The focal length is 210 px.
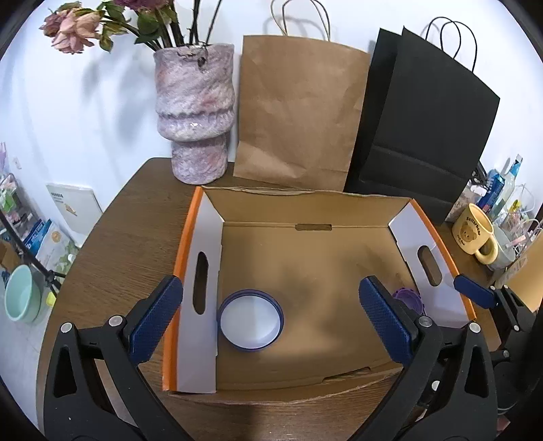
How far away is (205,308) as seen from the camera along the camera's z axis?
0.180 meters

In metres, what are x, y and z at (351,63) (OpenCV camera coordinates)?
(0.122, -0.225, 0.234)

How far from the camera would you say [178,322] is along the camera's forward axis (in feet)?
0.436

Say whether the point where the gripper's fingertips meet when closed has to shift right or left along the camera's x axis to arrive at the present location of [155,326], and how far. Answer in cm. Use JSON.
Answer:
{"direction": "left", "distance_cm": 4.9}

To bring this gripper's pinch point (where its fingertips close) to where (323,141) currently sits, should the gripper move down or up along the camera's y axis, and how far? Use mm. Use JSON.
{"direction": "up", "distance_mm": 152}

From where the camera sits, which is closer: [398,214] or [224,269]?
[224,269]

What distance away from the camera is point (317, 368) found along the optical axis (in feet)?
0.549

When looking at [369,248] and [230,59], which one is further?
[369,248]

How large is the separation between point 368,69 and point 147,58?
41.2cm

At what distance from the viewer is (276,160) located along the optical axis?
1.152 ft

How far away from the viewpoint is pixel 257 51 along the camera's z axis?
0.249 meters

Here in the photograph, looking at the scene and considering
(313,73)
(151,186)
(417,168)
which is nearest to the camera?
(313,73)

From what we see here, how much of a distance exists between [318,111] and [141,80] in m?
0.363

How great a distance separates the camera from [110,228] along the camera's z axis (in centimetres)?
26.1

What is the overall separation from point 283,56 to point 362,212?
266 millimetres

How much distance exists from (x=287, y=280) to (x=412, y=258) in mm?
198

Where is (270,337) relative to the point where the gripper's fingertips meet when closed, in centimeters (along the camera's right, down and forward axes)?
(0.1, 8.8, 5.4)

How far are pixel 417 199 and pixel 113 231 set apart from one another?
0.526 meters

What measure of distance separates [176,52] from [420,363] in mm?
328

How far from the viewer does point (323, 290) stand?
23.4 cm

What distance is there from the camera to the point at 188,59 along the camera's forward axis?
193mm

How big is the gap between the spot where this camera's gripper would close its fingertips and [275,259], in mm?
132

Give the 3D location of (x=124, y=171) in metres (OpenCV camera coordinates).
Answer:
(-0.407, -0.122, 0.472)

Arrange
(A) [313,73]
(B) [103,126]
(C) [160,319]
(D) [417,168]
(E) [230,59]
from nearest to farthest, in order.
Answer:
(C) [160,319] → (E) [230,59] → (A) [313,73] → (D) [417,168] → (B) [103,126]

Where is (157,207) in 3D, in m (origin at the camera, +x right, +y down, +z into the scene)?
(-0.183, -0.013, 0.306)

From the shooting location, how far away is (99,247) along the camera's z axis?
0.233 m
